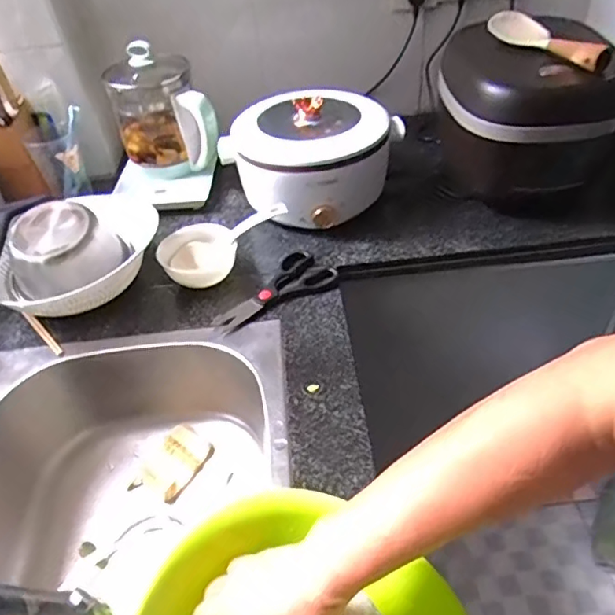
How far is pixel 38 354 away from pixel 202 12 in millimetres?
1235

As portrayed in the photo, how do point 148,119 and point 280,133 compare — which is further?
point 148,119

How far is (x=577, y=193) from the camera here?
2.913 feet

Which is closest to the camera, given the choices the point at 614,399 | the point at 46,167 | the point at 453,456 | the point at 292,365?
the point at 614,399

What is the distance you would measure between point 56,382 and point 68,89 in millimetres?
614

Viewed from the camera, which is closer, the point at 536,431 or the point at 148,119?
the point at 536,431

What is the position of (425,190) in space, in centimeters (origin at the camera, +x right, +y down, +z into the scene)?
(22.4, -22.2, 103.9)

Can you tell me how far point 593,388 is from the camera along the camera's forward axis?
30.0cm

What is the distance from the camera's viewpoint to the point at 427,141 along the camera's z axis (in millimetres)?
1119

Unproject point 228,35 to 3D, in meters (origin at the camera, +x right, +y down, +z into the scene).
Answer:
(-0.233, -0.802, 1.611)

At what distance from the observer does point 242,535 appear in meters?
0.462

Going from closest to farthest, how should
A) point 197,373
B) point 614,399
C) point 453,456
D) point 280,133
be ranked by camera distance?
1. point 614,399
2. point 453,456
3. point 197,373
4. point 280,133

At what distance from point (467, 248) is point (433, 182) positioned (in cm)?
21.3

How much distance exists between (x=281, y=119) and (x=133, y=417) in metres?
0.543

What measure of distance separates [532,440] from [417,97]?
1102 mm

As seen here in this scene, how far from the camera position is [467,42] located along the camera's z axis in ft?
3.092

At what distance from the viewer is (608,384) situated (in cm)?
29.6

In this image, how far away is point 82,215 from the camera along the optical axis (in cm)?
81.4

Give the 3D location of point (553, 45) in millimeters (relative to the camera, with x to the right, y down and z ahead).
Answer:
(373, -398, 828)

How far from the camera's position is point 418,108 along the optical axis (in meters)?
1.271

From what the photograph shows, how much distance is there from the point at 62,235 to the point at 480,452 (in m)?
0.680

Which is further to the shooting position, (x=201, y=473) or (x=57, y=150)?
(x=57, y=150)

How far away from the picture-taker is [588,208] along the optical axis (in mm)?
910
